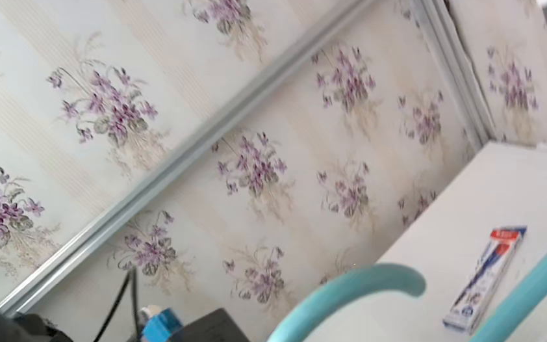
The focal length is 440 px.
camera range to the surface at (x=292, y=9): 75.8 centimetres.
distance from the surface at (x=16, y=279) to the surface at (x=190, y=295): 25.4 centimetres.
the surface at (x=190, y=295) z distance from camera: 77.9 centimetres.
the surface at (x=505, y=194) range from camera: 74.0 centimetres.
point-to-point distance the surface at (x=304, y=193)–the surface at (x=193, y=24): 32.0 centimetres.
dist the surface at (x=292, y=9) to the surface at (x=156, y=233): 41.1 centimetres.
camera range to the surface at (x=304, y=193): 82.3 centimetres.
